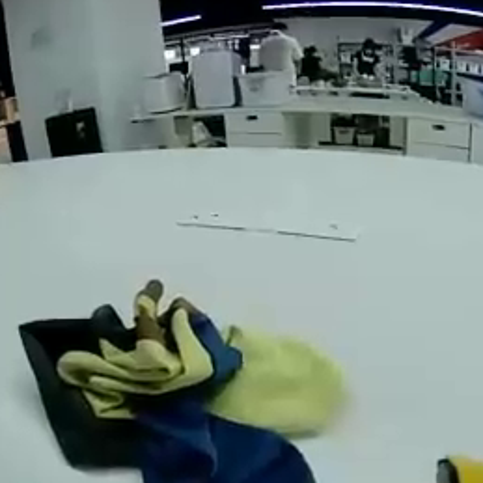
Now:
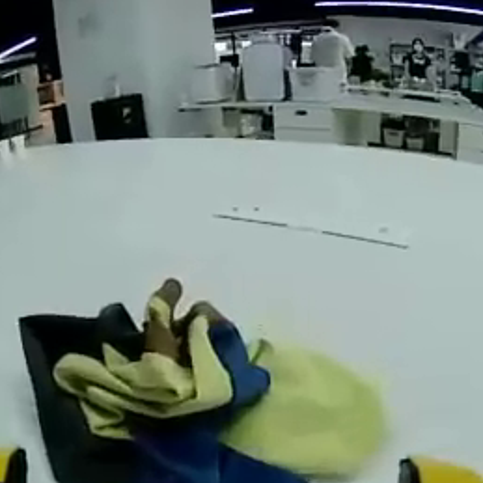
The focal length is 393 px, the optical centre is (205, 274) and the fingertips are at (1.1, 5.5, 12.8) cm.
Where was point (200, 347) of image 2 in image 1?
[183, 334]
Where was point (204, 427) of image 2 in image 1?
[191, 400]
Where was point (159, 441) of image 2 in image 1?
[156, 414]
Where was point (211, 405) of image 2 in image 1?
[197, 380]
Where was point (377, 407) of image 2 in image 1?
[332, 375]
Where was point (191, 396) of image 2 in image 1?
[180, 372]
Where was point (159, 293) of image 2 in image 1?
[144, 292]
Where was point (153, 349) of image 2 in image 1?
[146, 336]
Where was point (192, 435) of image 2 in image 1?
[182, 406]
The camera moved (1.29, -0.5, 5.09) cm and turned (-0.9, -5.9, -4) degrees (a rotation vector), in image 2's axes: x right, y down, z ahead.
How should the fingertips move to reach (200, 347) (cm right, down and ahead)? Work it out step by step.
In image 1: (183, 334)
Lens distortion: small
Without the rotation = (183, 334) rotated by (0.9, 5.9, 4) degrees = (220, 327)
Shift in x = 220 - 200 = 20 px
Pixels from centre = 220 - 205 = 15 px
Depth = (focal length * move right - pixels from centre * move ahead) / shift = (393 * 1.29 - 15 * 5.09) / 20 = (506.97 - 76.35) / 20 = 430.62 / 20 = 21.5 cm
Right of the camera = (x - centre x) * depth / focal length = (200 - 205) * 21.5 / 393 = -0.3 cm
Down from the camera = (y - centre y) * depth / focal length = (347 - 274) * 21.5 / 393 = 4.0 cm
From the fingertips = (right, down, depth) - fingertips = (-0.3, 4.0, 21.5) - (1.1, 5.5, 12.8) = (-1.4, -1.5, 8.7) cm
Between the fingers? no
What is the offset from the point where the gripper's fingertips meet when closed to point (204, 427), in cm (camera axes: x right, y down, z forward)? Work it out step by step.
In image 1: (191, 400)
Lens distortion: too large to triangulate
Depth by eye: about 21.8 cm
Right of the camera: about -0.1 cm
Down from the camera: about 9.0 cm
From the fingertips = (right, down, depth) - fingertips = (-0.1, 9.0, 21.8) - (1.1, 5.5, 12.8) = (-1.2, 3.5, 9.0) cm
Between the fingers? no
